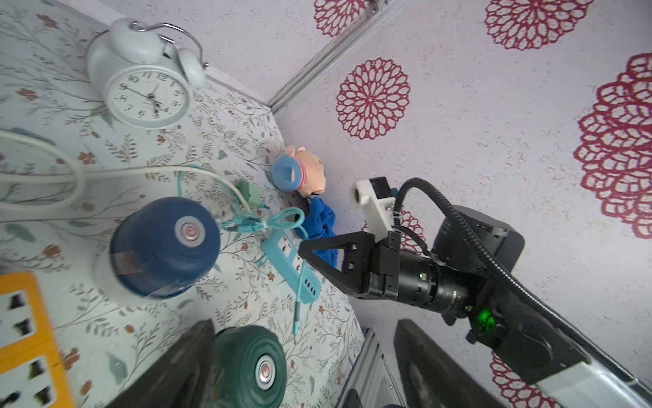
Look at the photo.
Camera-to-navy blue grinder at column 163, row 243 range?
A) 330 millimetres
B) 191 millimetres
B
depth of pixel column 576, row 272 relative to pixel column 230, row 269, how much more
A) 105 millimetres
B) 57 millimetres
A
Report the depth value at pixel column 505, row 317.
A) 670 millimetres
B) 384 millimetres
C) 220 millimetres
C
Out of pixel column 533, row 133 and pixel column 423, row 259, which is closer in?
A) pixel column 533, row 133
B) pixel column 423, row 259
B
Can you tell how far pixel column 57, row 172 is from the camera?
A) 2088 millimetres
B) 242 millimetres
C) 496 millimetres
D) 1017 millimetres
B
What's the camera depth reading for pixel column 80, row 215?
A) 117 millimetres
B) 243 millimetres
B
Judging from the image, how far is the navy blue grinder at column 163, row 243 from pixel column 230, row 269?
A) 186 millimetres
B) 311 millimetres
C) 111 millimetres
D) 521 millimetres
A
